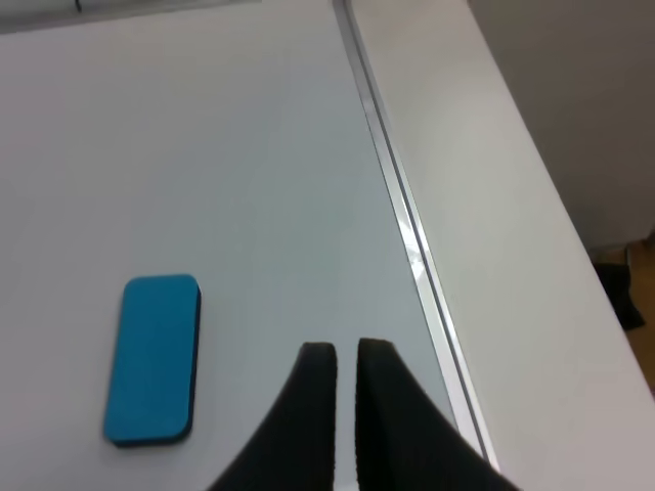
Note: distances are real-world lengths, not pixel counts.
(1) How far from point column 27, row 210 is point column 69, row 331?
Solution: 0.124 meters
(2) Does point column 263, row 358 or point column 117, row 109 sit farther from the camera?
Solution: point column 117, row 109
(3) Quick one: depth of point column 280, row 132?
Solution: 0.534 meters
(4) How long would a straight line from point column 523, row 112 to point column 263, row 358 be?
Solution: 0.594 meters
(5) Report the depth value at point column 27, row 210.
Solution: 0.492 meters
